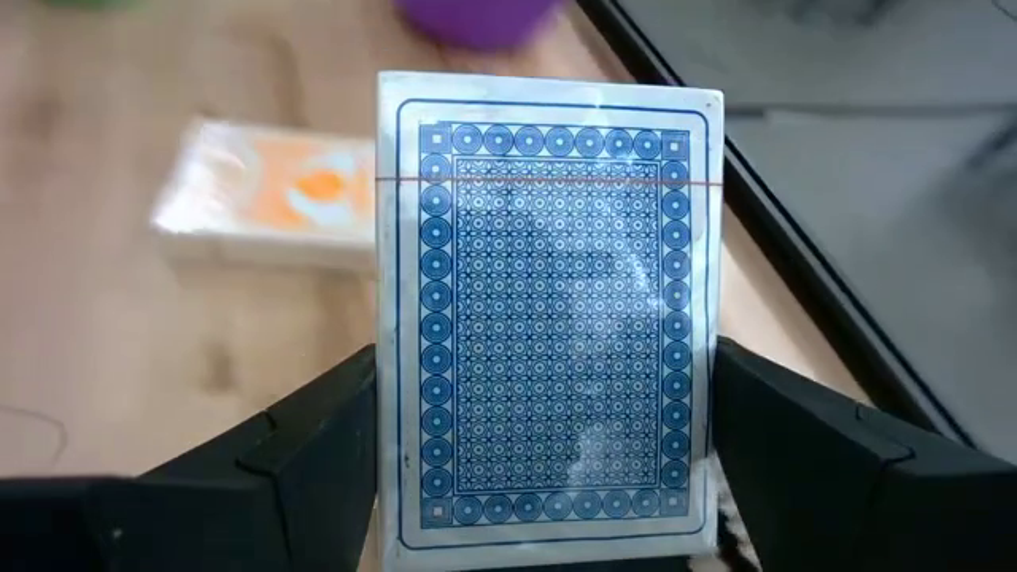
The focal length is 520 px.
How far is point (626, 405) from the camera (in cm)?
9.7
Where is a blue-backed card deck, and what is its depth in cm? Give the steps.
Position in the image: (549, 175)
Endpoints: (380, 320), (715, 320)
Size in the image = 715 - 380 = 335 px
True size: about 6.3 cm
Depth = focal length * true size / size in the image = 520 * 6.3 / 335 = 9.8 cm
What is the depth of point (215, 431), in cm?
18.3
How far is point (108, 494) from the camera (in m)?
0.038
